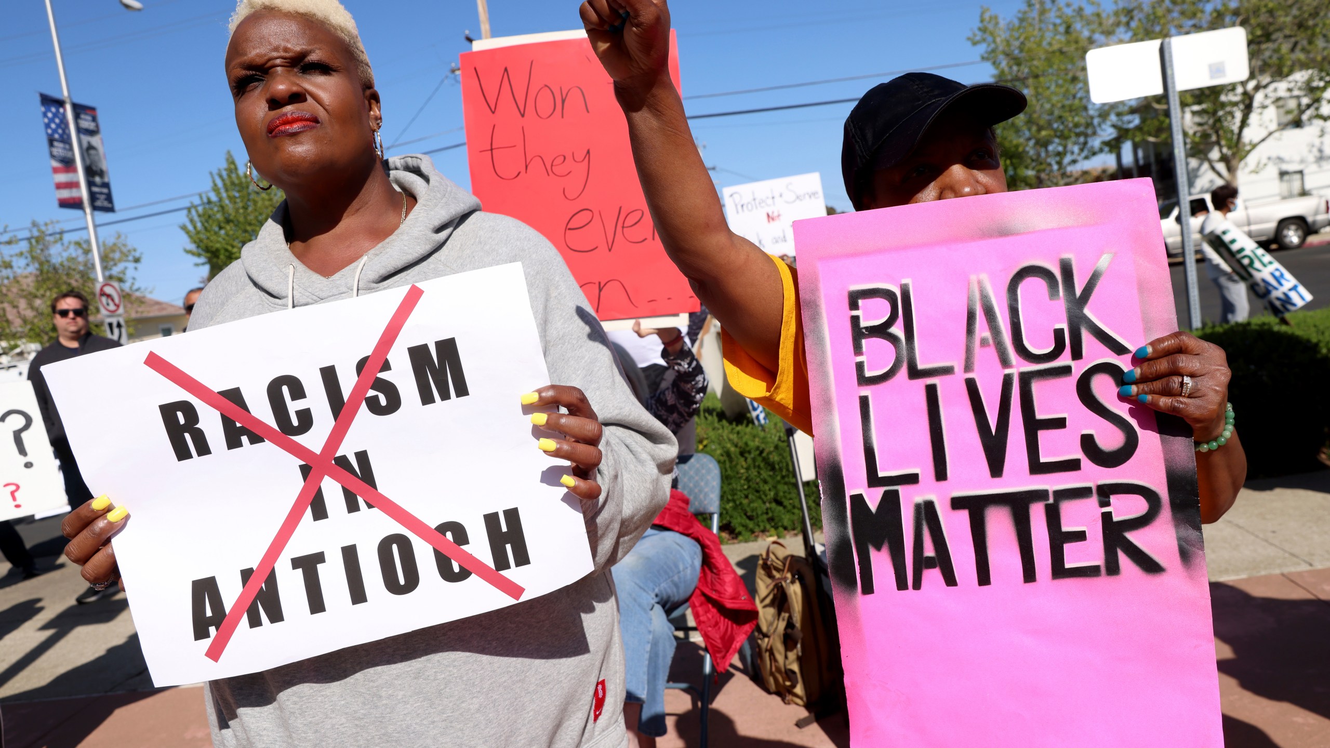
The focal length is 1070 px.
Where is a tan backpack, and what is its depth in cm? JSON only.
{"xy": [796, 635], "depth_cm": 272.4}
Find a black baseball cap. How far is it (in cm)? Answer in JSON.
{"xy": [911, 119], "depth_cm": 126.1}
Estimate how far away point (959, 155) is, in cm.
131.7
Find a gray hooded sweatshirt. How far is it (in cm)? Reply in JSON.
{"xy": [508, 643], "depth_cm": 118.9}
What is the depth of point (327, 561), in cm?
118.5
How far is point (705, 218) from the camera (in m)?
1.10
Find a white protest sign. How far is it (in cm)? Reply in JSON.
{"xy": [291, 439], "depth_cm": 118.6}
